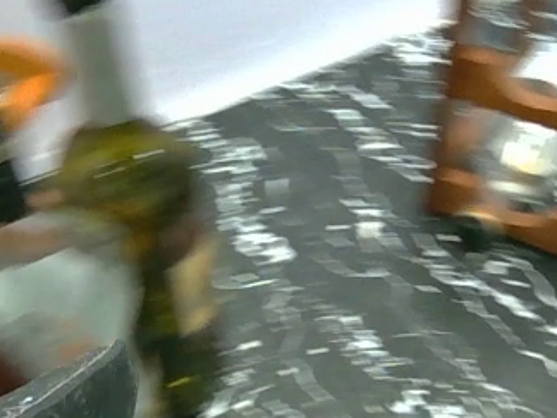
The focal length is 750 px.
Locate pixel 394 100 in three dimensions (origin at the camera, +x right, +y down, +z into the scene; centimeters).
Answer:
(11.6, -10.6, 73.6)

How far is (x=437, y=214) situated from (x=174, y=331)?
282mm

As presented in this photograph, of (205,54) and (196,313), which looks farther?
(205,54)

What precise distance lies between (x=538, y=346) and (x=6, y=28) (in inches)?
18.72

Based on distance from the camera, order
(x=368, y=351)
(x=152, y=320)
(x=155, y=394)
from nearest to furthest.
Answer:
(x=152, y=320) → (x=155, y=394) → (x=368, y=351)

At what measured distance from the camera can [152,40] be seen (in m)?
0.69

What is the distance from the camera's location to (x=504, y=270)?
1.858 ft

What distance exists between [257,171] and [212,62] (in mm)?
139

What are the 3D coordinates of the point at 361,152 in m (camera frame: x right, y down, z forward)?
(0.077, -0.051, 0.677)

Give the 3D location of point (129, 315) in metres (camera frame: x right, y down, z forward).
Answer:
(-0.075, 0.055, 0.388)

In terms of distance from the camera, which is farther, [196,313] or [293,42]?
[293,42]

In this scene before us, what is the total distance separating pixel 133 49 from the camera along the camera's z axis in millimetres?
688

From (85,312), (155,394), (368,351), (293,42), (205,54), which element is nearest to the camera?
(85,312)

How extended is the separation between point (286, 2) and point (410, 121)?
17.1 centimetres

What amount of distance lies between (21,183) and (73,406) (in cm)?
18.9

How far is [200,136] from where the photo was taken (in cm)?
70.1

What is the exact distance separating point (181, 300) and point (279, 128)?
12.98 inches

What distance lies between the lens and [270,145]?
69.0 centimetres

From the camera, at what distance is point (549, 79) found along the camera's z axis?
23.47 inches

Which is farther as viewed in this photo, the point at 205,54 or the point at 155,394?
the point at 205,54

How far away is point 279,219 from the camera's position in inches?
24.31

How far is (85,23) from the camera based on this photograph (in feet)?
1.02

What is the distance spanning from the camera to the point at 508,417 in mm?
473
